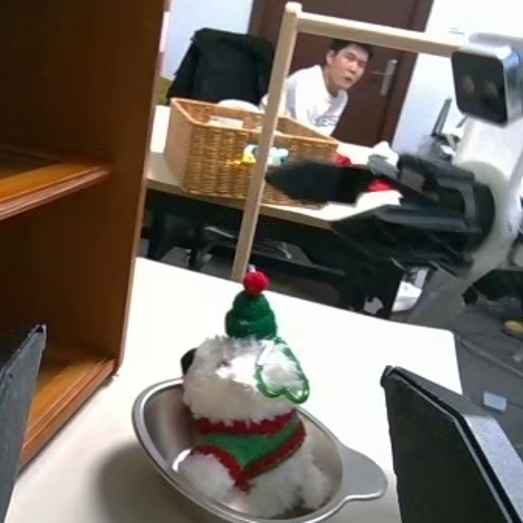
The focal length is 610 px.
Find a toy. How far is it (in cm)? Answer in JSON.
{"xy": [251, 461], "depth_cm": 36.1}
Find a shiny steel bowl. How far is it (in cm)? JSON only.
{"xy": [163, 420], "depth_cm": 39.2}
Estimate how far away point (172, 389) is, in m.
0.40
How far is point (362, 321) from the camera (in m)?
0.70
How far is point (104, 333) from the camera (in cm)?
46.3
